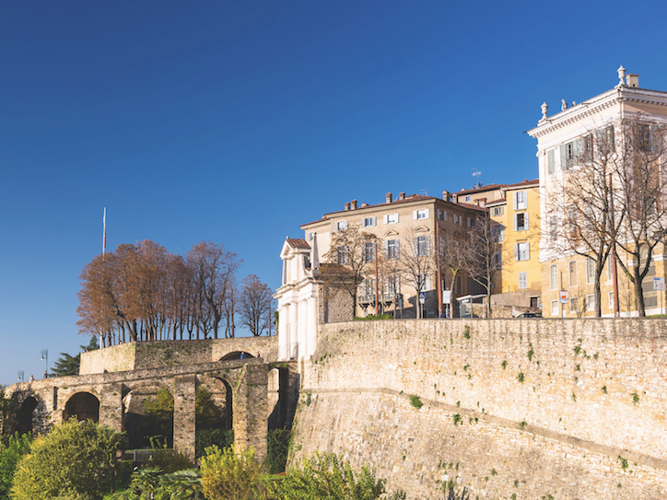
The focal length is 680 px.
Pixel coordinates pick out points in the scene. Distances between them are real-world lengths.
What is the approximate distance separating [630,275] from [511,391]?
727 cm

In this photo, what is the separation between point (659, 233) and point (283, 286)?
91.7ft

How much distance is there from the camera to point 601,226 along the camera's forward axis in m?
28.8

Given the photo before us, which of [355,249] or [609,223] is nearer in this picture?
[609,223]

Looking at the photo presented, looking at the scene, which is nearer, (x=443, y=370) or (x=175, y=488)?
(x=443, y=370)

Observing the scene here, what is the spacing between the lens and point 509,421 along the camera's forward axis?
23432mm

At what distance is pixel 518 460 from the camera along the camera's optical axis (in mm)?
22160

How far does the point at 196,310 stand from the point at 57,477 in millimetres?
34580

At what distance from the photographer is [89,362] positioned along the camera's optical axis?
248 ft

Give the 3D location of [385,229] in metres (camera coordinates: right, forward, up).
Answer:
(5.01, 65.17, 1.91)

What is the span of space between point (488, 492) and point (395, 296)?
3472 cm

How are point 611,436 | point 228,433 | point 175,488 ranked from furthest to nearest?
point 228,433 → point 175,488 → point 611,436

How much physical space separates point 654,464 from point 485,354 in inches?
332

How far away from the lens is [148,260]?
69314mm

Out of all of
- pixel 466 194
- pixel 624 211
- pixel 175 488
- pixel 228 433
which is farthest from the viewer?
pixel 466 194

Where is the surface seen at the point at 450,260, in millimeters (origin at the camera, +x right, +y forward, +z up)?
(9967, 57343, -869)

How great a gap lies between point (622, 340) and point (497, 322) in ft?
19.8

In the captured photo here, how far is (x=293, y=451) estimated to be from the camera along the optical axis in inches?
1574

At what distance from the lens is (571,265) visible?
134 feet

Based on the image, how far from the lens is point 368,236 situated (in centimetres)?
6294

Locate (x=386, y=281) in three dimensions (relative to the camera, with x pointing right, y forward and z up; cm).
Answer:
(487, 6222, -288)

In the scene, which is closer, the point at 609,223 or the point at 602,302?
the point at 609,223

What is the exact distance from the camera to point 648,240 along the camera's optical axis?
2713cm
